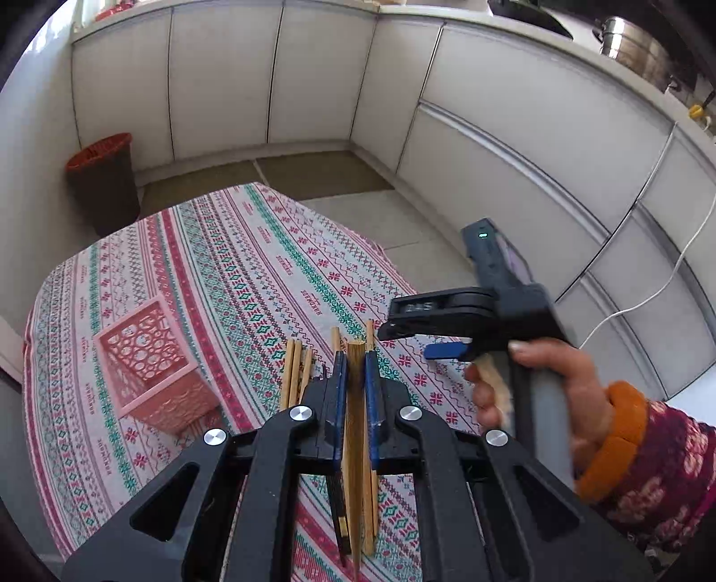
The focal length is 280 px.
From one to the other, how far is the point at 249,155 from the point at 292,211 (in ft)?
2.686

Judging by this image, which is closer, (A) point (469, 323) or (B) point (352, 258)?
(A) point (469, 323)

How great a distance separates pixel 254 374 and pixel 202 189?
0.906m

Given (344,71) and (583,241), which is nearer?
(583,241)

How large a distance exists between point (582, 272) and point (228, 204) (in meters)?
0.773

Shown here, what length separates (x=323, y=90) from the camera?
3.042 feet

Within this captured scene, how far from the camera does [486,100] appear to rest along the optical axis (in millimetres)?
567

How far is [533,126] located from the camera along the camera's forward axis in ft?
1.603

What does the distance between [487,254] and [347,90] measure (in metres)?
1.169

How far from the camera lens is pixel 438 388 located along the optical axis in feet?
0.965

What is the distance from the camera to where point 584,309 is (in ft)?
1.693

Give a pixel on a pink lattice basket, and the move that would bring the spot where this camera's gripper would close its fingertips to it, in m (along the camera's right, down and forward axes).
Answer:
(148, 363), offset (-0.195, 0.031, 0.066)

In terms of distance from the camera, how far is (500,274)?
6.73 inches

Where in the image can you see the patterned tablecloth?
(233, 269)

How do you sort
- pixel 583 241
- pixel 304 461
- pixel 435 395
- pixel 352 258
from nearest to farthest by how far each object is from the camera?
pixel 304 461
pixel 435 395
pixel 352 258
pixel 583 241

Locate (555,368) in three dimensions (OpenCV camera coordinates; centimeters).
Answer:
(11.9, 4.6, 13.1)

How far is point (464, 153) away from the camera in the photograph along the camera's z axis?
2.334 ft

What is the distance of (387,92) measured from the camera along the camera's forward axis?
0.875 m

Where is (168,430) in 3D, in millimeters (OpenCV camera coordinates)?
(-174, 126, 185)
